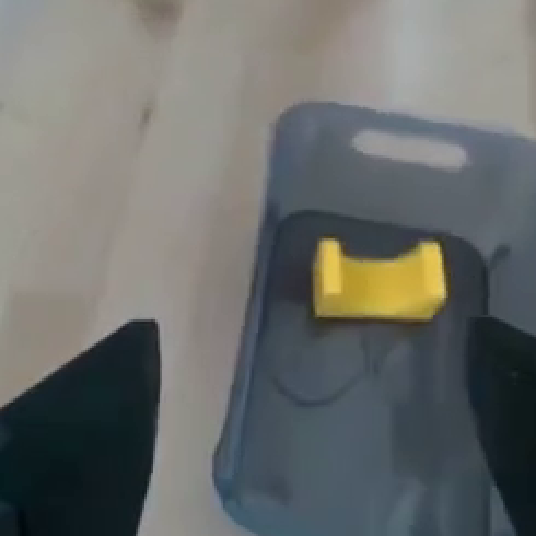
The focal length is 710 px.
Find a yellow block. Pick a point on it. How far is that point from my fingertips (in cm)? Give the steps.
Where the fingertips would meet: at (328, 355), depth ≈ 10.9 cm
Yellow block: at (392, 289), depth ≈ 36.4 cm
Ahead = object depth - fingertip depth = 36.4 - 10.9 = 25.5 cm
Right of the fingertips ≈ 5.8 cm
Down from the fingertips ≈ 1.0 cm
Total distance = √(ahead² + right² + down²) = √(25.5² + 5.8² + 1.0²) = 26.2 cm
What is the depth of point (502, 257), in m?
0.388
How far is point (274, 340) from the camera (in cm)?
36.5
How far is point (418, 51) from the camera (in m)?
0.474
